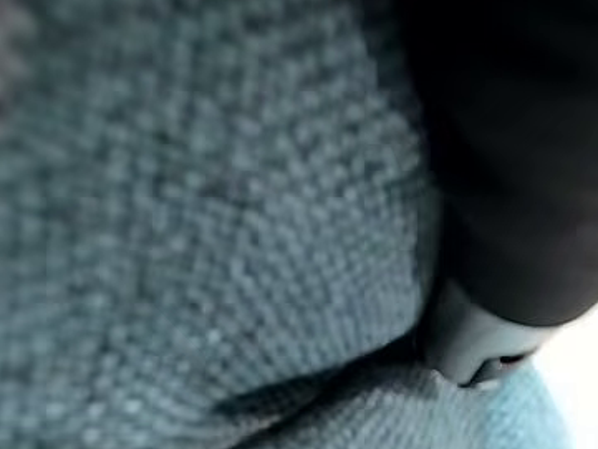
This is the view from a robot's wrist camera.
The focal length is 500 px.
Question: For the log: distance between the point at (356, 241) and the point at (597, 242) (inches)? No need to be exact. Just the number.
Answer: 1

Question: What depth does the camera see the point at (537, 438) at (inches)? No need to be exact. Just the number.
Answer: 4

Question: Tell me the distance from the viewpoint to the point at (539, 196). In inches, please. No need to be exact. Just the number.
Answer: 2

